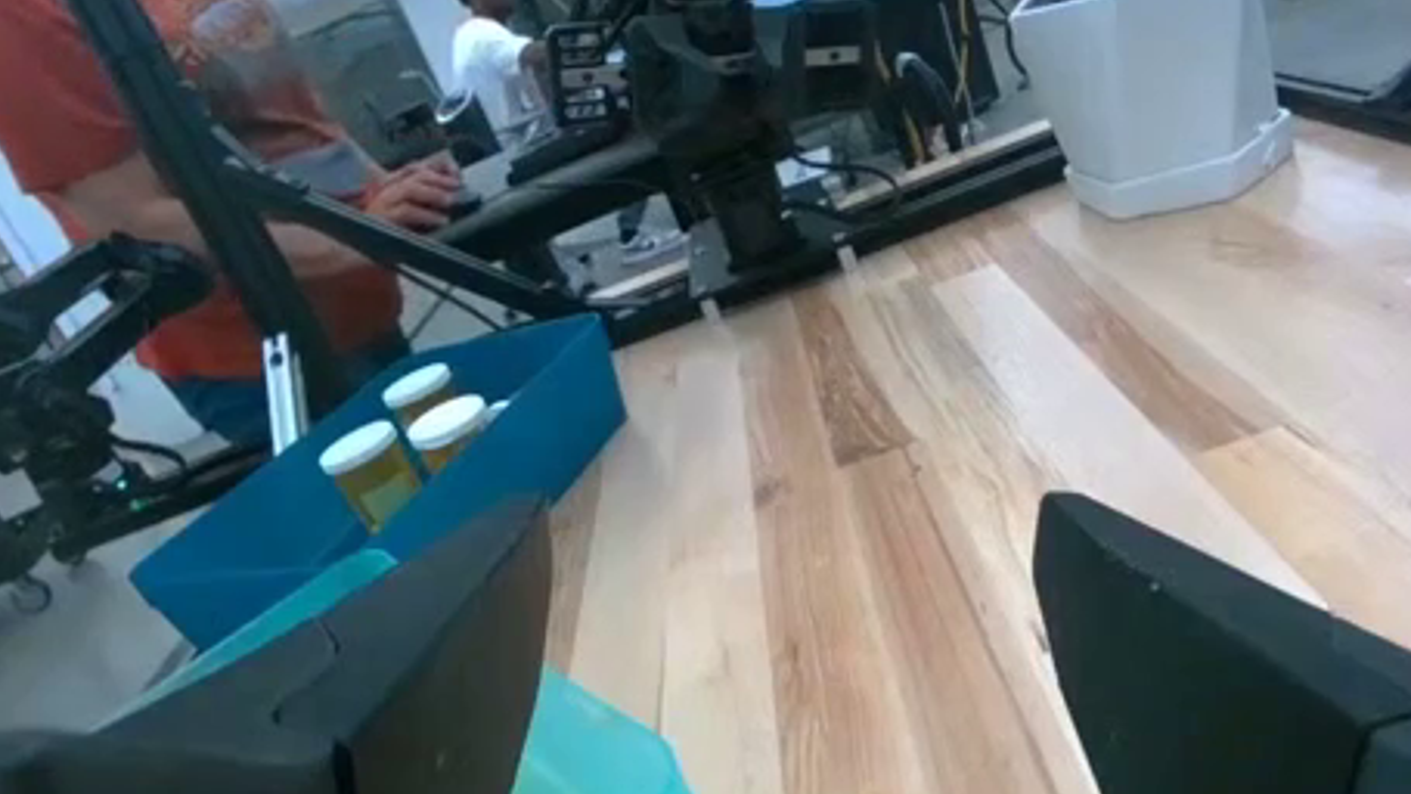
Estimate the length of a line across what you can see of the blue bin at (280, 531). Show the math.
True size ~ 29.2 cm
Opposite edges: (135, 579), (613, 371)
Apparent size = sqrt((613 - 135)**2 + (579 - 371)**2) = 521 px
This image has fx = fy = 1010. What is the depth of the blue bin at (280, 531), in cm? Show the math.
Depth = focal length * true size / apparent size = 1010 * 29.2 / 521 = 56.6 cm
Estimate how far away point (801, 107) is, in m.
0.578
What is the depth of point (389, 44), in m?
4.744
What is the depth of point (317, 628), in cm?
7.5
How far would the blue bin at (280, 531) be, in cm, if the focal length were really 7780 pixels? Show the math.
Depth = focal length * true size / apparent size = 7780 * 29.2 / 521 = 436.0 cm
